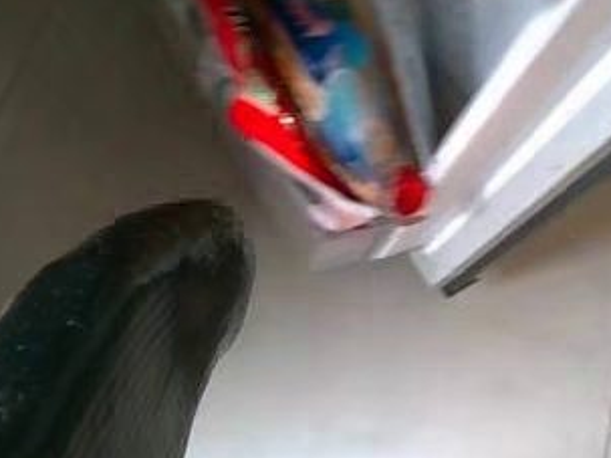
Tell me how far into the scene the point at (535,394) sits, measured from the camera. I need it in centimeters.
72.7 centimeters
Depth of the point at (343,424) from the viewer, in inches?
27.3 inches
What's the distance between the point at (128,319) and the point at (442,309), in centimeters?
69.0 centimeters
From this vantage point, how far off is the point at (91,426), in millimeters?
66 millimeters
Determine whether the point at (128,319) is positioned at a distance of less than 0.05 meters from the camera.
nope
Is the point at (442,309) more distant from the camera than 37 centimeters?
yep
